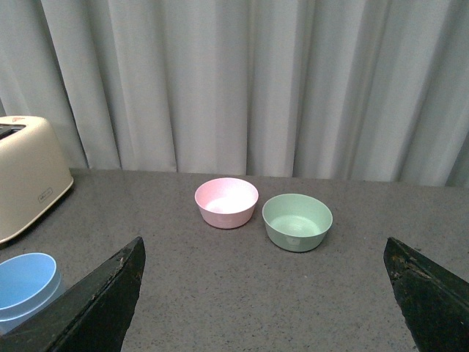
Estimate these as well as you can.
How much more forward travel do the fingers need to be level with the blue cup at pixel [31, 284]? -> Approximately 7 in.
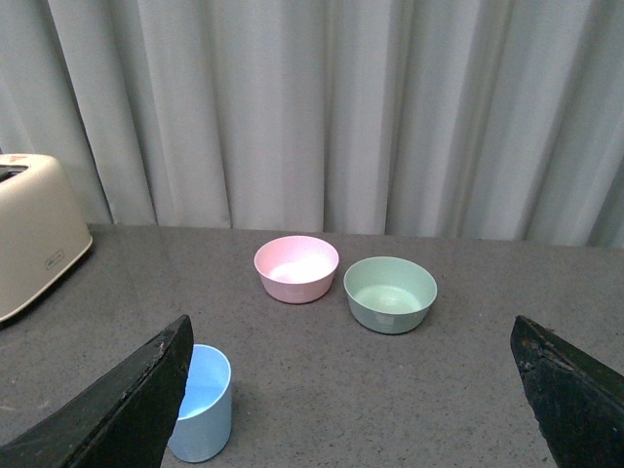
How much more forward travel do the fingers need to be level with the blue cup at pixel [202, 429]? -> Approximately 5 in.
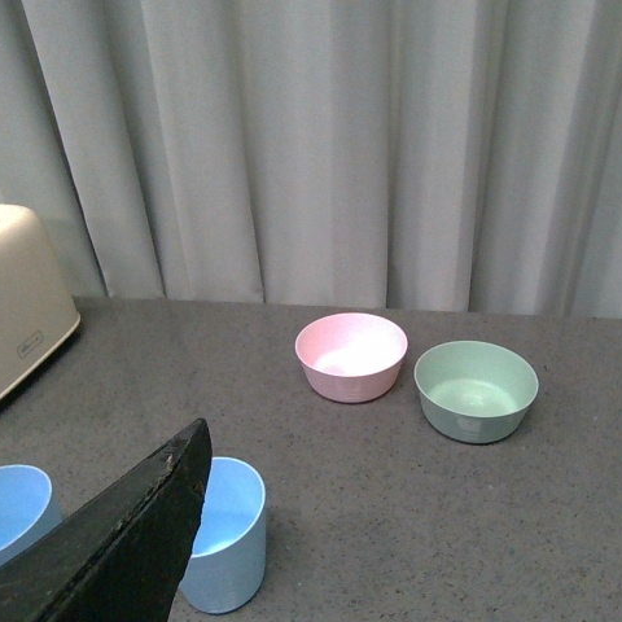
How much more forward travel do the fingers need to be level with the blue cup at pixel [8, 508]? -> Approximately 7 in.
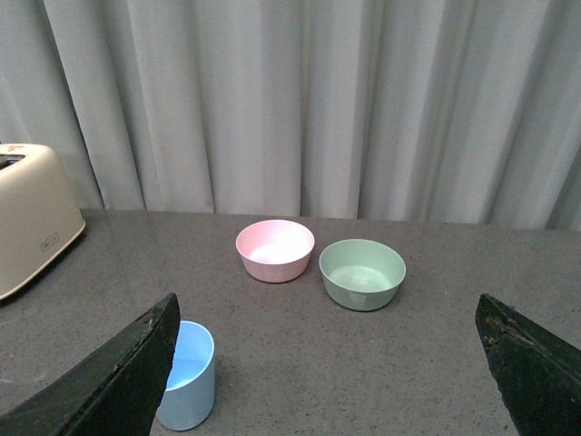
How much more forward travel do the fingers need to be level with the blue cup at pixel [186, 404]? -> Approximately 5 in.
